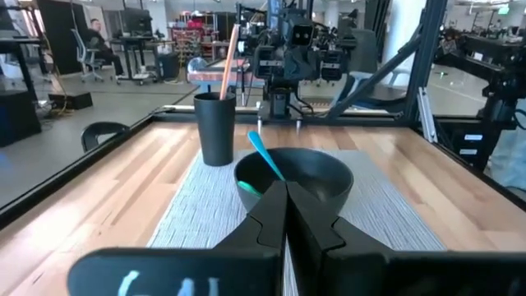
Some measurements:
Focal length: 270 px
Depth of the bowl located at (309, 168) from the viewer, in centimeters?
Around 40.5 cm.
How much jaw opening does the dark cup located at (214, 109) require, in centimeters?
Looks like 6.5 cm.
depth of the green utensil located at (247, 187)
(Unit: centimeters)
I'd say 29.9 cm.
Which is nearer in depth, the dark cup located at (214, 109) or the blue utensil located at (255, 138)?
The blue utensil is closest.
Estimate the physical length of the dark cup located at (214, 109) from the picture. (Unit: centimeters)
About 14.3 cm.
